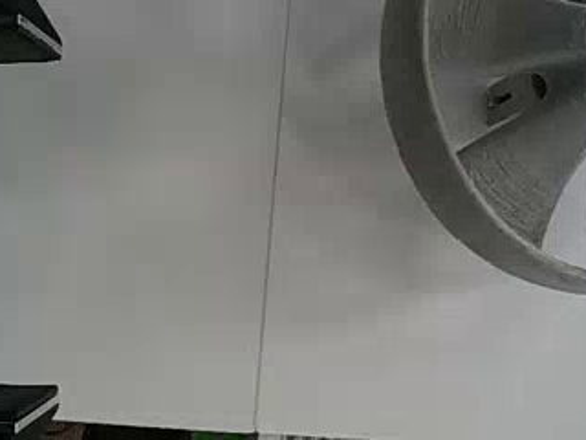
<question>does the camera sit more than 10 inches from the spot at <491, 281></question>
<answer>Yes.</answer>
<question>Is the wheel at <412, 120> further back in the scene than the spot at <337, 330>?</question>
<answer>No.</answer>
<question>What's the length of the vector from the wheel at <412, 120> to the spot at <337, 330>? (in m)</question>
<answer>Estimated: 0.189 meters.</answer>
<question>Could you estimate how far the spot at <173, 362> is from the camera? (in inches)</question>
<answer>About 12.6 inches from the camera.</answer>
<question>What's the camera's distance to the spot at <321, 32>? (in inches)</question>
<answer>Looks like 13.5 inches.</answer>
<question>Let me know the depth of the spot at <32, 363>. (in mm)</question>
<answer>Around 307 millimeters.</answer>
